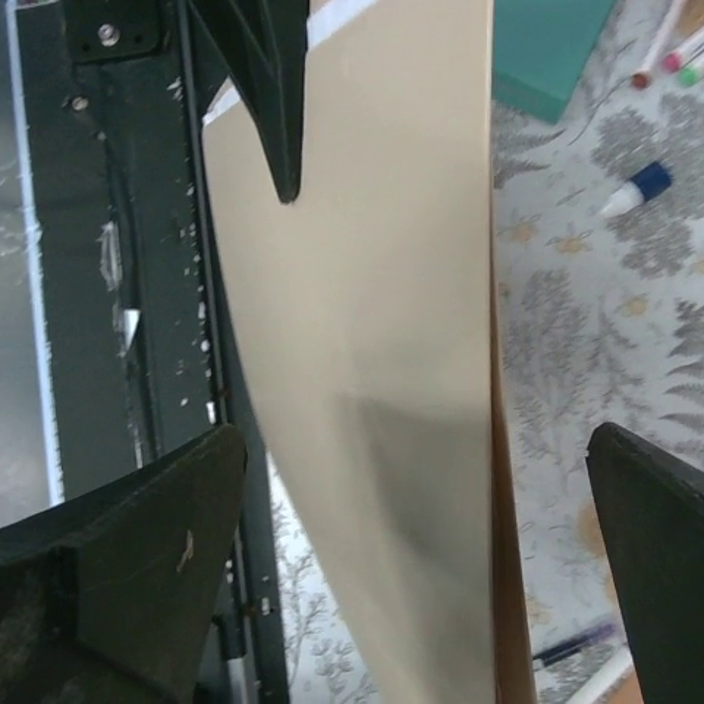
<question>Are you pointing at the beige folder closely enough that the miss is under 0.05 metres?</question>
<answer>Yes</answer>
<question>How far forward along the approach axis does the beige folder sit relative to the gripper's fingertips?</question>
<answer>0.04 metres</answer>
